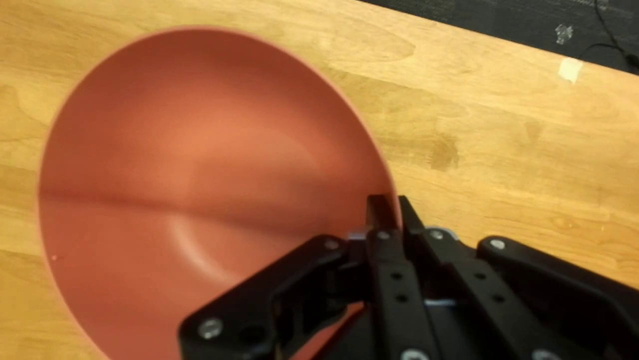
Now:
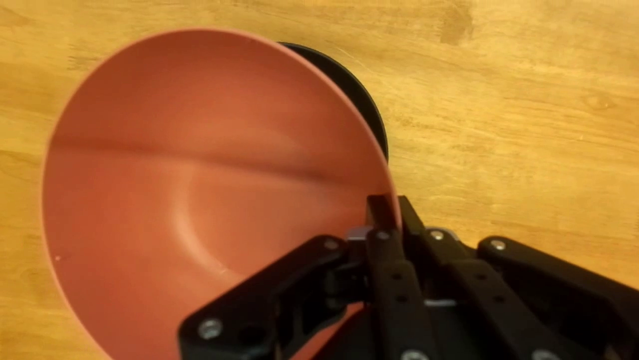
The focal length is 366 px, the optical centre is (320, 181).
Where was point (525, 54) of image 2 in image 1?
[502, 180]
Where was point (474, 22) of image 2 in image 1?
[459, 153]
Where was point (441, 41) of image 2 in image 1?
[432, 167]
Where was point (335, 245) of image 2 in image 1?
on the gripper
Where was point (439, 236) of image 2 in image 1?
on the gripper
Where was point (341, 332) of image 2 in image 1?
on the gripper
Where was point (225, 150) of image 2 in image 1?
hidden
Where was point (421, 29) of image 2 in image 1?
[415, 157]
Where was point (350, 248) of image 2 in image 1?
on the gripper
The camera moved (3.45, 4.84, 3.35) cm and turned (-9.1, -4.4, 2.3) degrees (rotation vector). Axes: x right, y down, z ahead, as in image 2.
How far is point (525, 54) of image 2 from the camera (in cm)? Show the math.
In image 1: (502, 180)
Lens distortion: small
Without the rotation = (502, 180) rotated by (9.1, 4.4, -2.3) degrees = (540, 112)
Disparity in y = 112 - 54 = 58 px
Pixels from centre = 112 - 181 = -69 px
Depth = (focal length * move down - pixels from centre * move ahead) / disparity = (366 * 4.84 - (-69) * 3.35) / 58 = (1771.44 - (-231.15)) / 58 = 2002.59 / 58 = 34.5 cm
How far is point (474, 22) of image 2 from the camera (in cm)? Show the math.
In image 1: (459, 153)
Lens distortion: small
Without the rotation = (459, 153) rotated by (9.1, 4.4, -2.3) degrees = (494, 85)
Disparity in y = 85 - 22 = 63 px
Pixels from centre = 85 - 181 = -96 px
Depth = (focal length * move down - pixels from centre * move ahead) / disparity = (366 * 4.84 - (-96) * 3.35) / 63 = (1771.44 - (-321.6)) / 63 = 2093.04 / 63 = 33.2 cm
